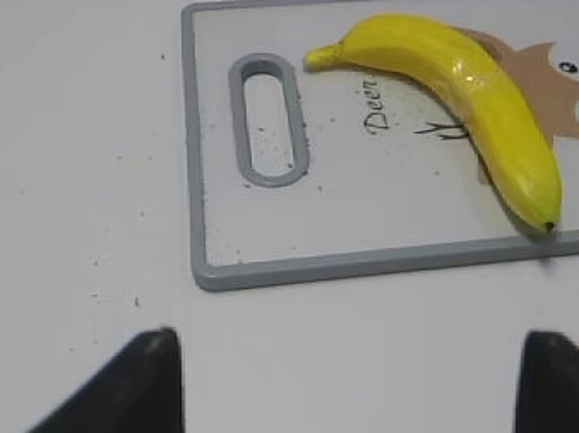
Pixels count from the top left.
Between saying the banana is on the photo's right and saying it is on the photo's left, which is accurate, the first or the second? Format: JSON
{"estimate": "the first"}
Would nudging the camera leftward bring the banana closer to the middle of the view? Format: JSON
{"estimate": "no"}
